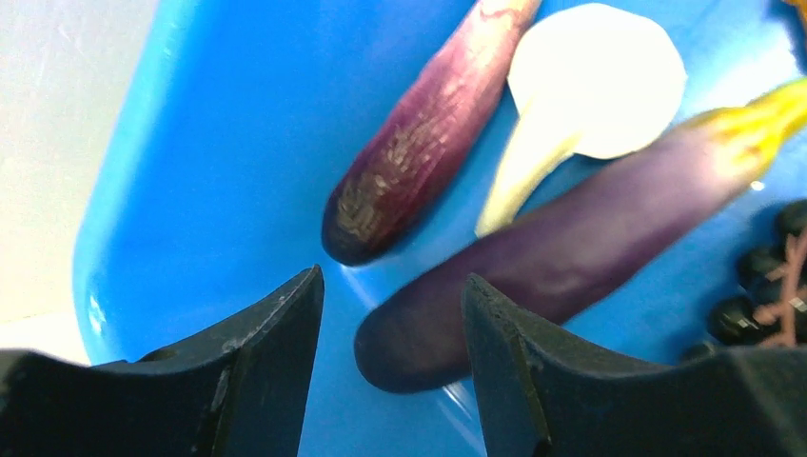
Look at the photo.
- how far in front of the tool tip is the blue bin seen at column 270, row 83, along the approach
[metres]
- about 0.049m
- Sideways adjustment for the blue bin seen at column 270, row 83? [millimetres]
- left by 42mm
